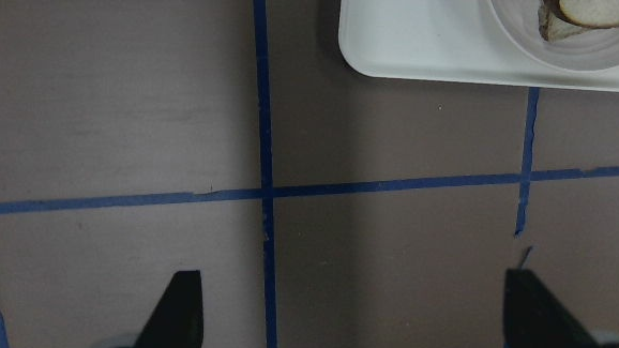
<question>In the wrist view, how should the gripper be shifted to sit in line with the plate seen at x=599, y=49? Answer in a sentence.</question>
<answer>Move 24.6 cm right and 7.4 cm up.</answer>
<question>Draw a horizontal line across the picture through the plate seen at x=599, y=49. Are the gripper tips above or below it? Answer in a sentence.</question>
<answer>The gripper tips appear below the plate seen at x=599, y=49 in the picture.</answer>
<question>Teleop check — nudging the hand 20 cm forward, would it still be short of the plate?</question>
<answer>Yes</answer>
